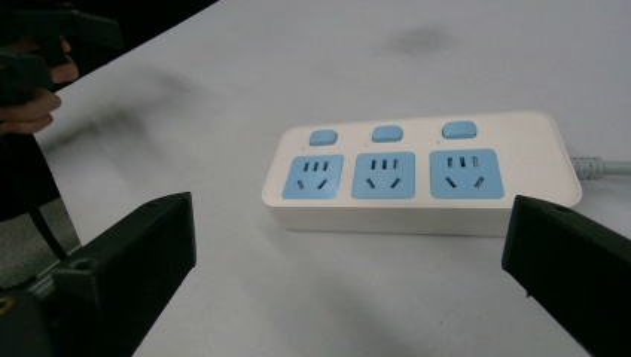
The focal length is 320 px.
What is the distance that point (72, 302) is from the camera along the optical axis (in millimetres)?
55

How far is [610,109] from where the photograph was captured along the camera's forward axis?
20.5 cm

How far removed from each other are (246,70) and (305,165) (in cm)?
21.6

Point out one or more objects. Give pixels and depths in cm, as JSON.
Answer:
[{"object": "power strip", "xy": [421, 173], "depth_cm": 17.8}]

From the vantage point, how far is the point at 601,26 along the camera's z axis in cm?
25.5

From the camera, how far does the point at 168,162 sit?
298mm

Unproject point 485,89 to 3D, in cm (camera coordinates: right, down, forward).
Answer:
(13.1, -6.8, 24.7)

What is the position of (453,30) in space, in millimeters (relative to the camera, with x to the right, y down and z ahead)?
(133, -142, 309)

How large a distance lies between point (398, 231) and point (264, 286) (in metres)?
0.09

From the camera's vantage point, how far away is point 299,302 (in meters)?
0.18

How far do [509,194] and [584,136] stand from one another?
0.09m

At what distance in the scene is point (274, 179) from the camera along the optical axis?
0.21 meters

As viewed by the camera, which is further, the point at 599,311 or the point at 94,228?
the point at 94,228

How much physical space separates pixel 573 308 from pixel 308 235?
5.92 inches

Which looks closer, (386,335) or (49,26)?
(386,335)

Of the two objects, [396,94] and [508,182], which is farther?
[396,94]

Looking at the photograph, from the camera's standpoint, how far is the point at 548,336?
0.459 feet

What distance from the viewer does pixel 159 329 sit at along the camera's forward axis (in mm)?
193
